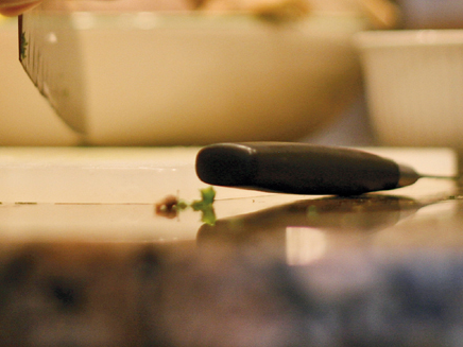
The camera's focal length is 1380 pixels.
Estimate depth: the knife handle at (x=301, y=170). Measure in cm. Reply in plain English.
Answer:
Somewhere near 62.1 centimeters.
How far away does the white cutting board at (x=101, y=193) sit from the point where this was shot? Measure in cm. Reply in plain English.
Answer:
The camera is 62.4 centimeters from the white cutting board at (x=101, y=193).
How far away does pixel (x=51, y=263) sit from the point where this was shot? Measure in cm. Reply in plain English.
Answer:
It's about 44.0 centimeters away.
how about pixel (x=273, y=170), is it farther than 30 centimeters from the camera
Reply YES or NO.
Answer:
YES
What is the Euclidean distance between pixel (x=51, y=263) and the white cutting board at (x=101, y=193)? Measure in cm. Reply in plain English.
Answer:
My estimate is 18.4 centimeters.
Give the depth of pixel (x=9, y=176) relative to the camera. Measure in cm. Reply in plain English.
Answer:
63.3 centimeters or so.
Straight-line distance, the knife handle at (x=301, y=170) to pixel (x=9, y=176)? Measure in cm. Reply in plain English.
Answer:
I get 13.3 centimeters.
